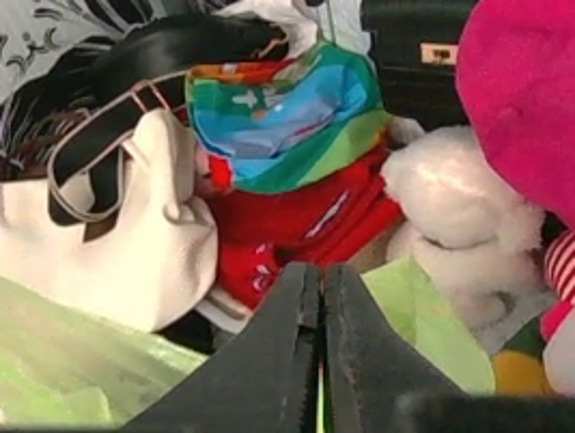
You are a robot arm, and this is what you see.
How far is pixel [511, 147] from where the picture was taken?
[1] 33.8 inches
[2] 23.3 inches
2
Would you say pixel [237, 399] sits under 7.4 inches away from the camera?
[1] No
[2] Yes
2
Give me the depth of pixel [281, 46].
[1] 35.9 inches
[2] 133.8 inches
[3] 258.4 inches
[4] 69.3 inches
1
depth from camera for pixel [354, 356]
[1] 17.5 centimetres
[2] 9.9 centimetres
2
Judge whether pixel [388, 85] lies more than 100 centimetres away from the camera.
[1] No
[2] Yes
1
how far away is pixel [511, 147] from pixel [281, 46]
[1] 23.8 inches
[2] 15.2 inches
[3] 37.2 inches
2
